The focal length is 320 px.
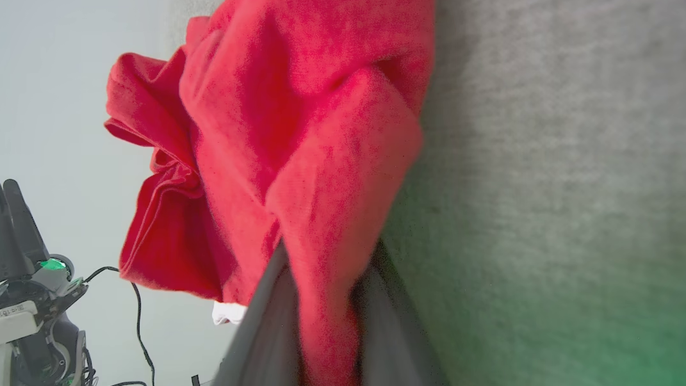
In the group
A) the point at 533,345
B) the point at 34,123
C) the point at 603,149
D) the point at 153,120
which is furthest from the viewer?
the point at 34,123

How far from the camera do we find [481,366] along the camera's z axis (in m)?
0.090

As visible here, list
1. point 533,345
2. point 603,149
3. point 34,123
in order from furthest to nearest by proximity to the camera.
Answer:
point 34,123
point 533,345
point 603,149

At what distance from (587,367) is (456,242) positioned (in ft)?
0.122

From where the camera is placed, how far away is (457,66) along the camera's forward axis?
2.93 inches

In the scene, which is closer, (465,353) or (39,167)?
(465,353)

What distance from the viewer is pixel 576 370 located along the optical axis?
0.070m

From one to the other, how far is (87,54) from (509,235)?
1043 mm

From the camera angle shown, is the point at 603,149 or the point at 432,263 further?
the point at 432,263

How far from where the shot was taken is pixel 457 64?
7.4cm

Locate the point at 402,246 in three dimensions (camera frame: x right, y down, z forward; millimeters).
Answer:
(19, 17, 103)

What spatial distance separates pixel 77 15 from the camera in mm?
730

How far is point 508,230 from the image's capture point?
0.244ft

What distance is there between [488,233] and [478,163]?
0.018 m

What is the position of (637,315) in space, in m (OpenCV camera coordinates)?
(0.054, 0.023, 0.059)

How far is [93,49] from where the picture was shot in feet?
2.493

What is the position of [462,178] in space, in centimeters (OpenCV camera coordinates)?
(3.0, -0.4, 8.0)

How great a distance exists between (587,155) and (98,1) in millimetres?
1097

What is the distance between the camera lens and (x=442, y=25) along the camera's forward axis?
0.246 ft

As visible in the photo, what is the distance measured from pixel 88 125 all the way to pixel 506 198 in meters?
0.967

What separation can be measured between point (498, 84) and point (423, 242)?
4.8cm

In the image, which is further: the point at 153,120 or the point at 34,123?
the point at 34,123

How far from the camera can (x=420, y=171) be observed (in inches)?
3.56
